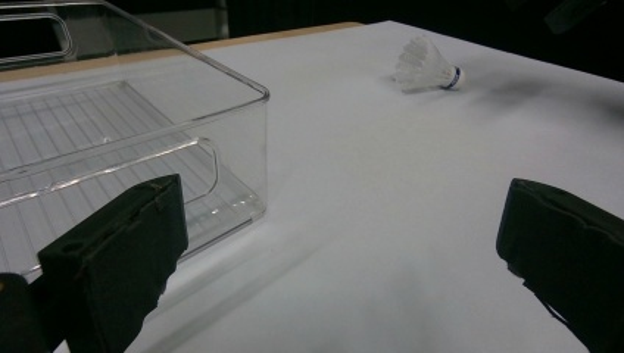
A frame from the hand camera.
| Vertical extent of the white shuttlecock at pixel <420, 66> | 50mm. |
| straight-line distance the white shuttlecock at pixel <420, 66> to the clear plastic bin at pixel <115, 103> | 321mm. |
